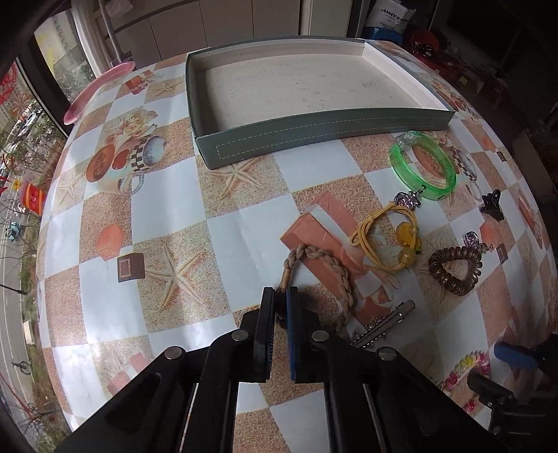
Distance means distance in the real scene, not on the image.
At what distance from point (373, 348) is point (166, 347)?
133 mm

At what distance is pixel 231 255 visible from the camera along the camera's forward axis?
5.32 inches

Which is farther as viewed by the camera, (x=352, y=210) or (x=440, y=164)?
(x=440, y=164)

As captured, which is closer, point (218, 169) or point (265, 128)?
point (265, 128)

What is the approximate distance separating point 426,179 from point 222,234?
0.185m

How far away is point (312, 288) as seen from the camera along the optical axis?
12.9cm

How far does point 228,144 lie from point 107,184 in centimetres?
12.8

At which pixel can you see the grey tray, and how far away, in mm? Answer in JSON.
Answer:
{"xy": [314, 131], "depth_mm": 154}

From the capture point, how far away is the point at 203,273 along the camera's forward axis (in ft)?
0.427

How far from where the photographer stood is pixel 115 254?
128 mm

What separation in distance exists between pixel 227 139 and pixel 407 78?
0.914ft

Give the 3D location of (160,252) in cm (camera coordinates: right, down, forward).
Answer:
(-8.5, 1.0, 13.4)

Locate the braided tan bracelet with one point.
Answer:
(323, 275)

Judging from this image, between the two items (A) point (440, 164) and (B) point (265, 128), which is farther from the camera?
(A) point (440, 164)

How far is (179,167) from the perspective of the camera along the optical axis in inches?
6.29

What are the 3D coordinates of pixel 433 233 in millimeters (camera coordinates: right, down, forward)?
(124, -4, 144)

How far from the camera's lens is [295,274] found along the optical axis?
5.21 inches

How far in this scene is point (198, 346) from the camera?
11.4 centimetres

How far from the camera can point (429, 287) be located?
129 millimetres
